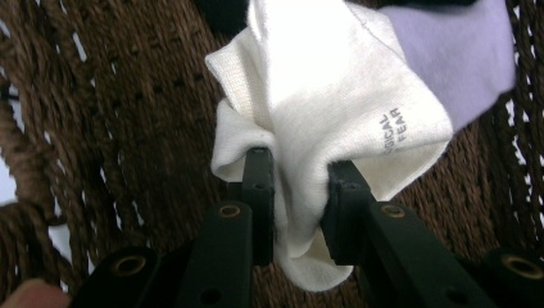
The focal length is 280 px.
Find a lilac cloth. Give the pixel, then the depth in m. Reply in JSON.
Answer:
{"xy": [462, 57], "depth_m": 0.142}

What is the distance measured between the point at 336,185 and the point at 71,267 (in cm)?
10.7

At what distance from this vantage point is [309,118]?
0.316ft

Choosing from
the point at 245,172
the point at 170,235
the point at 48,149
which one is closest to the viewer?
the point at 245,172

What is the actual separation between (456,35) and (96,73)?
0.638 feet

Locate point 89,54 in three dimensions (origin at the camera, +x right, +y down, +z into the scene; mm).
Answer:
(-102, -56, 155)

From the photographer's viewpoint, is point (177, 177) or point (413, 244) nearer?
point (413, 244)

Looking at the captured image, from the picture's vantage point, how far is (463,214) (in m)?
0.187

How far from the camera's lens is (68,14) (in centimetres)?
15.3

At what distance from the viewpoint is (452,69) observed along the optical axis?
0.142 meters

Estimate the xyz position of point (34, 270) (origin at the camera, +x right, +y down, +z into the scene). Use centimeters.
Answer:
(-8.0, 3.9, 9.4)

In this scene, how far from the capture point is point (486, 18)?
0.466ft

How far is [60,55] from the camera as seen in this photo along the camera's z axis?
148mm

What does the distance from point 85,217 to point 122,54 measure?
93mm

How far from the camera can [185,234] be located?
16.9cm

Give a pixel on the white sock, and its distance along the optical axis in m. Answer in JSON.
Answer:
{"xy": [321, 96], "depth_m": 0.099}

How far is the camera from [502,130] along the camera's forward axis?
0.600 ft

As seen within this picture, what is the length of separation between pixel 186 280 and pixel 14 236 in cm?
7.7

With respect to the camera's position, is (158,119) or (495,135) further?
(495,135)
